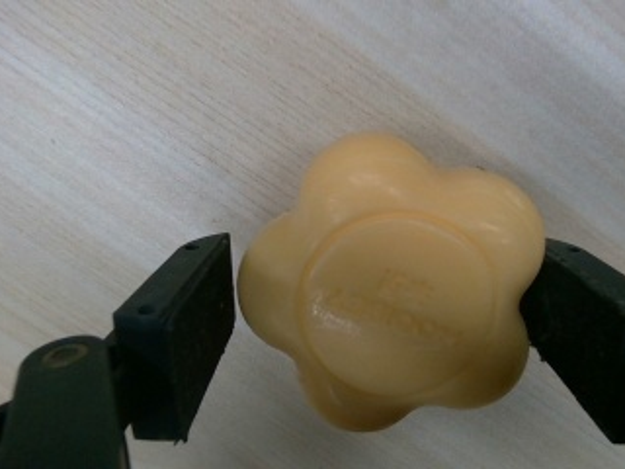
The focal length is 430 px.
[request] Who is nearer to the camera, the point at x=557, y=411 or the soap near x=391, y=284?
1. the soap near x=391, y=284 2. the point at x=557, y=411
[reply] 1
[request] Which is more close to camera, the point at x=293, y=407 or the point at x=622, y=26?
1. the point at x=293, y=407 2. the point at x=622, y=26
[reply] 2
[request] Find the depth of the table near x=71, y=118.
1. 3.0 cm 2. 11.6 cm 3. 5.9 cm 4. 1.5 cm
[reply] 2
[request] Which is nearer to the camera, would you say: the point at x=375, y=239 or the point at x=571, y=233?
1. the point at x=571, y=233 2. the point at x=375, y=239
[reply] 2
